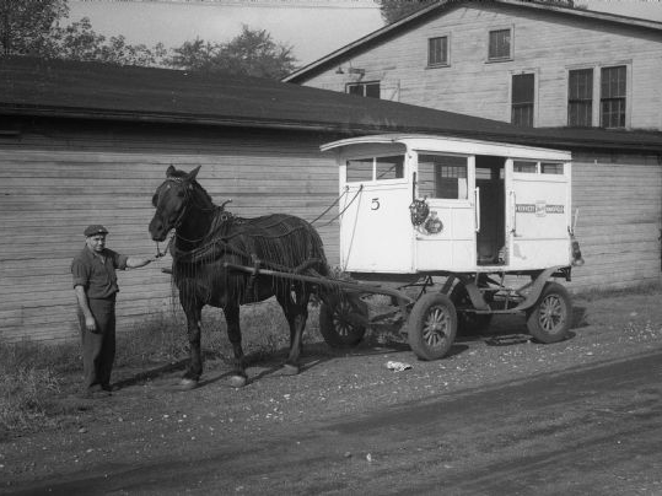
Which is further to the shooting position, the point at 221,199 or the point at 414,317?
the point at 221,199

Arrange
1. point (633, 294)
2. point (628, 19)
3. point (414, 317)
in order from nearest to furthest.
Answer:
1. point (414, 317)
2. point (633, 294)
3. point (628, 19)

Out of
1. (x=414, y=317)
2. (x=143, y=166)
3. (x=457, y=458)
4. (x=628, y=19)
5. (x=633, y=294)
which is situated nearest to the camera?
(x=457, y=458)

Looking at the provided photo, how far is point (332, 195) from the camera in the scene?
53.0 feet

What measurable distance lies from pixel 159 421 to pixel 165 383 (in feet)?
6.61

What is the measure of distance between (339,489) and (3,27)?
3740 centimetres

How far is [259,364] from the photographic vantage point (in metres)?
11.6

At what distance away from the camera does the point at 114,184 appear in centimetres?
1331

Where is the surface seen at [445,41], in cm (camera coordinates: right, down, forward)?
(429, -777, 3167)

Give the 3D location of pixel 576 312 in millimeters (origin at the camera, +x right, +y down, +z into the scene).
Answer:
(5020, 1318, 17232)

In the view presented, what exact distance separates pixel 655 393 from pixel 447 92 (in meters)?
23.3

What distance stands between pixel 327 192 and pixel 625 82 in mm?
15837

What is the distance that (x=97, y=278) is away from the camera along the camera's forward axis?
380 inches

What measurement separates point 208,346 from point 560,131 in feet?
42.5

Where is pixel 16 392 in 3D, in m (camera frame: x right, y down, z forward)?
(-3.45, 1.58, 9.28)

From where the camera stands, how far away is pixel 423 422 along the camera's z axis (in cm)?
822

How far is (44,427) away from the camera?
27.0 feet

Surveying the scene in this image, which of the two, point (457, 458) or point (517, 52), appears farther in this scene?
point (517, 52)

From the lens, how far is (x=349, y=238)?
12.5 metres

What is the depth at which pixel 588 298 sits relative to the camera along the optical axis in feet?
65.0

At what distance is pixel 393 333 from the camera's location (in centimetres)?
1280

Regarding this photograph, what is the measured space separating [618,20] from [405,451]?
77.9 ft
